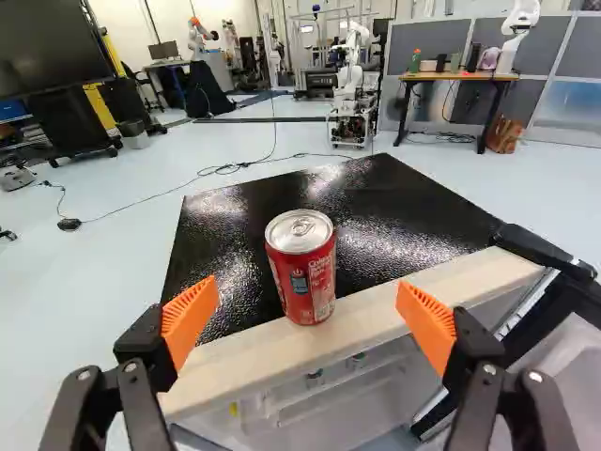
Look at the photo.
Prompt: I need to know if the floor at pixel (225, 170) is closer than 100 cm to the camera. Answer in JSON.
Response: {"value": false}

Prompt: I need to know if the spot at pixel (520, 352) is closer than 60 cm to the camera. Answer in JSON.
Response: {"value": true}

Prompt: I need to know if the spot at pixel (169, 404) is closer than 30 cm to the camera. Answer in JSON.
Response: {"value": true}

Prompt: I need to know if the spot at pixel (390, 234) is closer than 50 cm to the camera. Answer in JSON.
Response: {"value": true}

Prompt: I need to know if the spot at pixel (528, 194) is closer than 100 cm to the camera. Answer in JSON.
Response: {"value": false}

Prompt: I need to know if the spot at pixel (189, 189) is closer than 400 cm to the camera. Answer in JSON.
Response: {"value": true}

